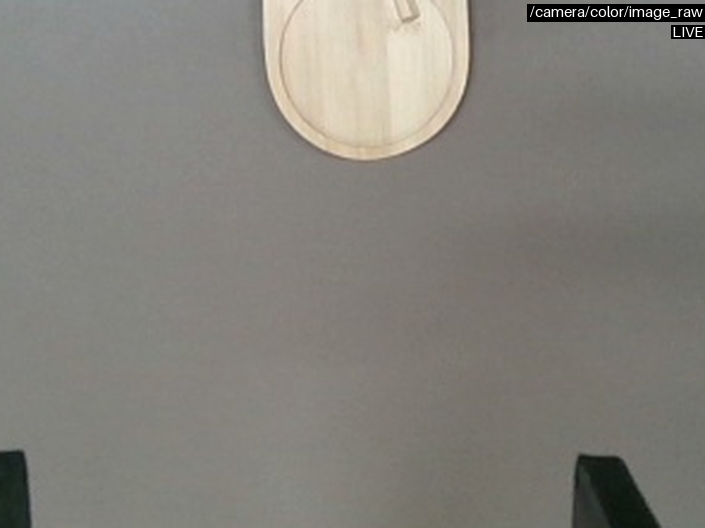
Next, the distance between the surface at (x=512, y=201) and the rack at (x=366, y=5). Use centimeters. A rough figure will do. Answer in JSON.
{"answer_cm": 17}
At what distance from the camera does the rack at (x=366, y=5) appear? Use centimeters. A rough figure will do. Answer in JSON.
{"answer_cm": 60}
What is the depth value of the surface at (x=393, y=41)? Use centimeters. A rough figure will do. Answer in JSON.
{"answer_cm": 61}
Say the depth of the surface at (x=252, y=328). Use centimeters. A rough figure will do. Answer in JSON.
{"answer_cm": 68}
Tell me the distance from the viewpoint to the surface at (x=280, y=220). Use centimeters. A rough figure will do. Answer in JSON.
{"answer_cm": 66}
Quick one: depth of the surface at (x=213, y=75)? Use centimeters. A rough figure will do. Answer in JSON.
{"answer_cm": 63}
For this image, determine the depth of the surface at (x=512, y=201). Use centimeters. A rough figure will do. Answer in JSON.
{"answer_cm": 65}
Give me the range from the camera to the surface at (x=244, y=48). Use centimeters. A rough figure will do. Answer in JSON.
{"answer_cm": 62}
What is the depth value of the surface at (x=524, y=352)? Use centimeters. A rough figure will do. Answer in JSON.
{"answer_cm": 68}
